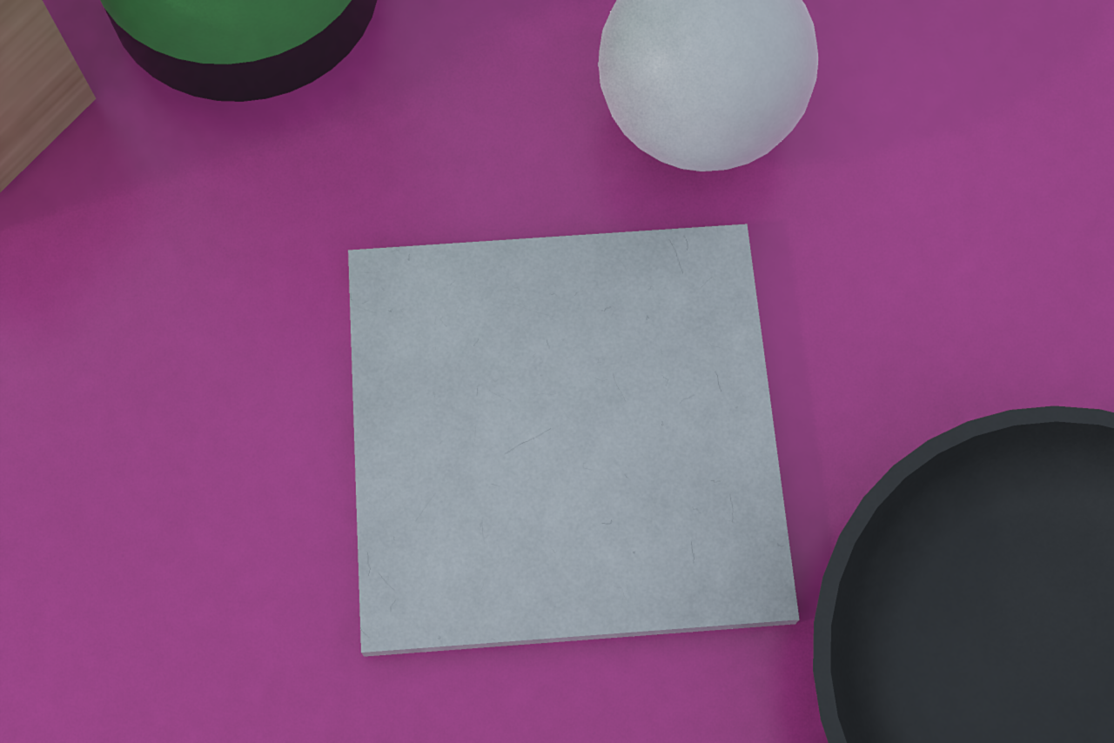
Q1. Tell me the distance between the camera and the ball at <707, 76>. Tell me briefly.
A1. Maybe 27.4 centimeters.

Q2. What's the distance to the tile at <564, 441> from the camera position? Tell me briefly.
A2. About 28.5 centimeters.

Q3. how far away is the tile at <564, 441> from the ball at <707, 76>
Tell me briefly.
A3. 7.3 centimeters or so.

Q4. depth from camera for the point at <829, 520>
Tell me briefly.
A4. Maybe 28.5 centimeters.

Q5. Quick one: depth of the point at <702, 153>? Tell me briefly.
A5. The point at <702, 153> sits about 28.5 centimeters away.

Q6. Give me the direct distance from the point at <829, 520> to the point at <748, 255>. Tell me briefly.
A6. About 5.5 centimeters, straight-line.

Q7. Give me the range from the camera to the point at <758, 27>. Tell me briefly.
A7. It's 27.4 centimeters away.

